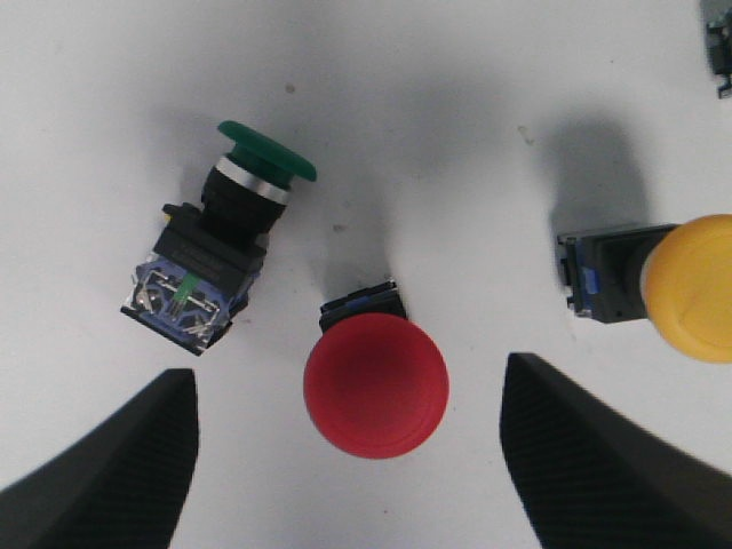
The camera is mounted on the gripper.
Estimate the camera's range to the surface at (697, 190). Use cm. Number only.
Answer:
22.0
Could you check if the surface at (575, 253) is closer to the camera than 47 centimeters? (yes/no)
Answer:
Yes.
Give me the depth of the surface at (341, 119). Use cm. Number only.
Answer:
22.1
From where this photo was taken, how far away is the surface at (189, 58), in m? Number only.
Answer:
0.221
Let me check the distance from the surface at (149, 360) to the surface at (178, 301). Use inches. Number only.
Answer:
1.8
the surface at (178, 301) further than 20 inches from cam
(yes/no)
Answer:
No.
